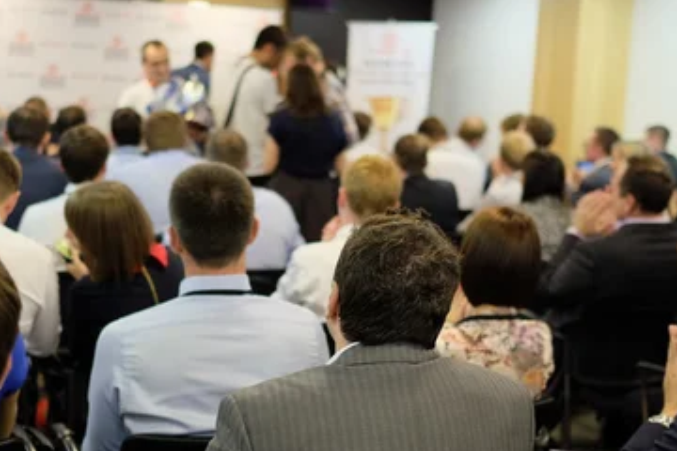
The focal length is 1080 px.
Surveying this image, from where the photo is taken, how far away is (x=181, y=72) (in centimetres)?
858

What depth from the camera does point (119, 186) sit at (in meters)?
3.37

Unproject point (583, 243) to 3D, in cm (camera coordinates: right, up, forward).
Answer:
(98, -7, 444)

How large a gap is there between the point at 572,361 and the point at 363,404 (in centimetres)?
309

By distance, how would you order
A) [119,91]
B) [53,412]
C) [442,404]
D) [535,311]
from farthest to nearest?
[119,91], [535,311], [53,412], [442,404]

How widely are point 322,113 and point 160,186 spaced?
1.51m

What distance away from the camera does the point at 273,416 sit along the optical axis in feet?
5.23

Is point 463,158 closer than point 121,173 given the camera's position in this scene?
No

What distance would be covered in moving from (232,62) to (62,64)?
200 cm

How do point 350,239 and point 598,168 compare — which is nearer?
point 350,239

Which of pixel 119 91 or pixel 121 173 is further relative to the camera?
pixel 119 91

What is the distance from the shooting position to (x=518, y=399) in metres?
1.78

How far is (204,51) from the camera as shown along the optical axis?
8.65m

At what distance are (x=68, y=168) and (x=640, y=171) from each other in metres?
2.39

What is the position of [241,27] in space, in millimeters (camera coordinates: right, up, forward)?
(-1122, 2304, 12391)

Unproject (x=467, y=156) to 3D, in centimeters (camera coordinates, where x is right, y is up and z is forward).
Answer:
(99, 53, 840)

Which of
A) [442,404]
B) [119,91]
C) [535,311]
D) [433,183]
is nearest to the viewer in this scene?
[442,404]

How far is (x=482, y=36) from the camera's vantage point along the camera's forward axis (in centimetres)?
1343

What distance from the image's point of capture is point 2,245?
10.9 feet

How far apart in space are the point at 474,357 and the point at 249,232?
658 mm

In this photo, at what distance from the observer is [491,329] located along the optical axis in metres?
2.85

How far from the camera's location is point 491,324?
9.40 ft

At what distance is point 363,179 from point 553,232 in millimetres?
1794
